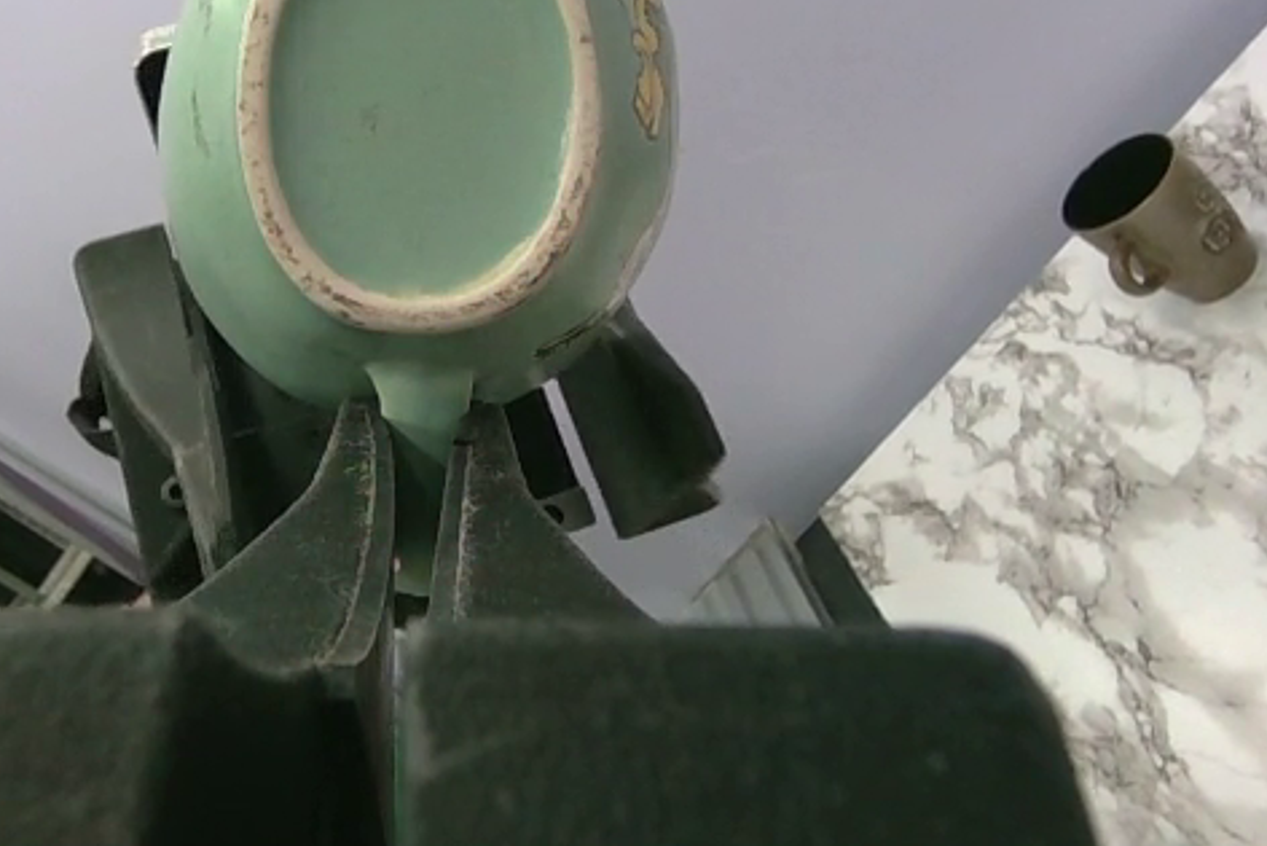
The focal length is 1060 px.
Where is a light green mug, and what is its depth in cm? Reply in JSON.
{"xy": [414, 124], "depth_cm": 11.6}
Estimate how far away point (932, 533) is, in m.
0.665
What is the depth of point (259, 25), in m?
0.114
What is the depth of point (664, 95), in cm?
12.6
